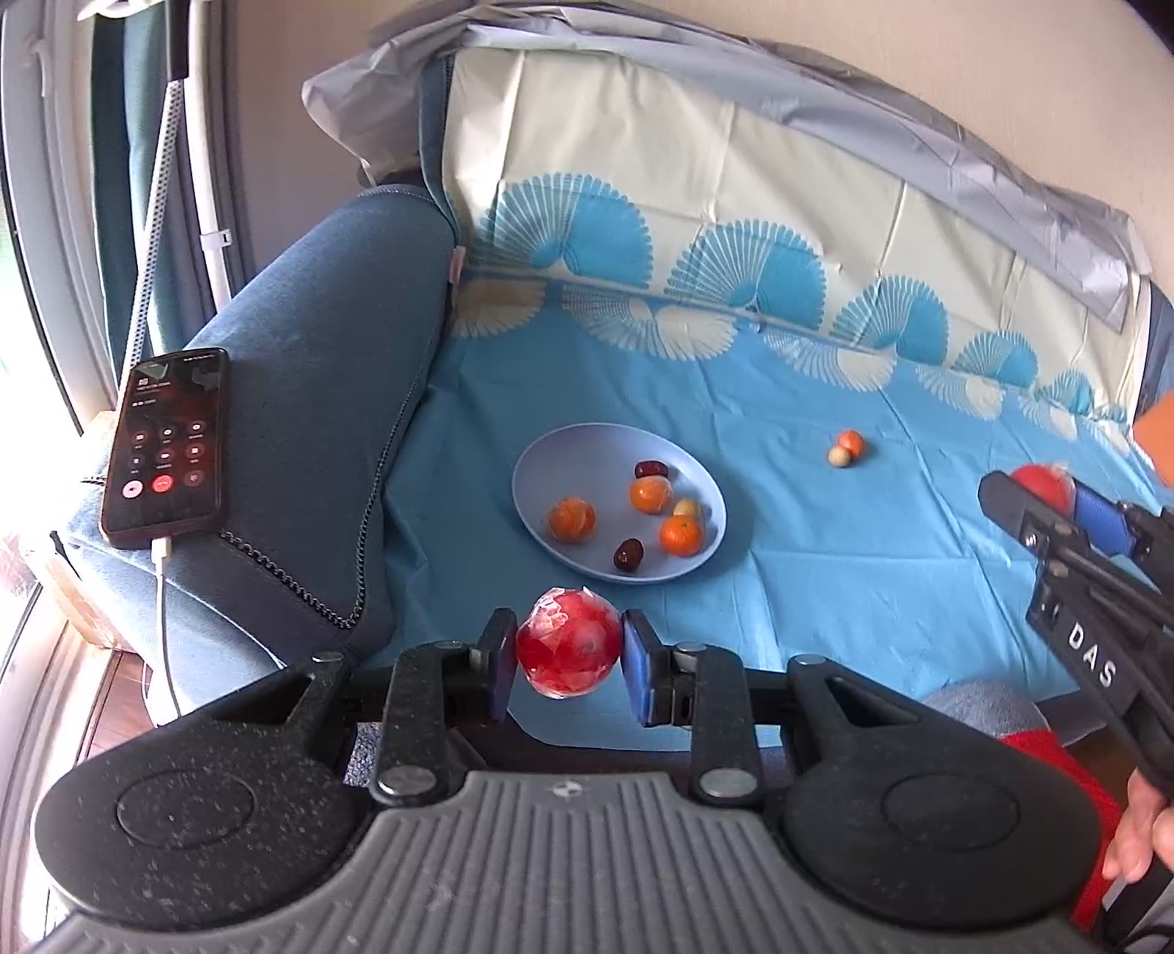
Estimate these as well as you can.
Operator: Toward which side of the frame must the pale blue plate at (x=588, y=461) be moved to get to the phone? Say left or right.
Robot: left
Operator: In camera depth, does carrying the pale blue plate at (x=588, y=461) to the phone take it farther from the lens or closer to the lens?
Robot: closer
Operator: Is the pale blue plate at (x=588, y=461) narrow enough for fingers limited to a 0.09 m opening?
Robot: no
